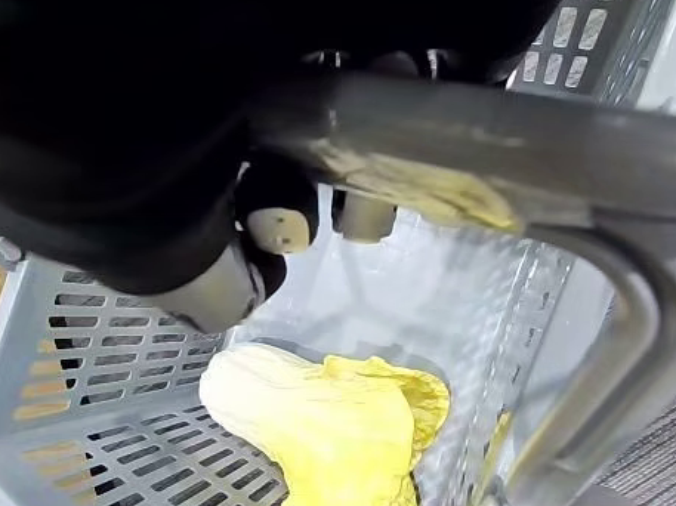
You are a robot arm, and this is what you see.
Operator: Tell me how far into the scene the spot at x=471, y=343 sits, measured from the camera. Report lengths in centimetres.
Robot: 33.7 centimetres.
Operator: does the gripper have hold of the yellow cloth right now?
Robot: no, the yellow cloth is lying in the basket below the fingers.
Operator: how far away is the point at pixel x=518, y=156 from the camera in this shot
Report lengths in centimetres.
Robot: 5.5 centimetres.
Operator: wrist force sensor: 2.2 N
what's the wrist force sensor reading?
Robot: 2.2 N
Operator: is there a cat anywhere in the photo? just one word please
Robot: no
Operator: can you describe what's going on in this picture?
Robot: a dark robot hand is reaching over a grey plastic basket with slotted sides. inside the basket there's a crumpled piece of bright yellow fabric, and a grey bar crosses the upper part of the view.
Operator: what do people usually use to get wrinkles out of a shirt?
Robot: an iron or a steamer
